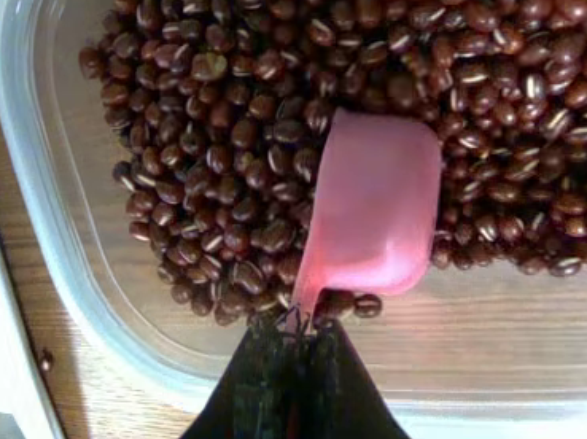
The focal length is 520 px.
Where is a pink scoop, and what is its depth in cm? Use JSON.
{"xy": [379, 177], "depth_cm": 11.0}
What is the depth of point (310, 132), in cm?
11.8
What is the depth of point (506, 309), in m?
0.160
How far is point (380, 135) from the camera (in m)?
0.112
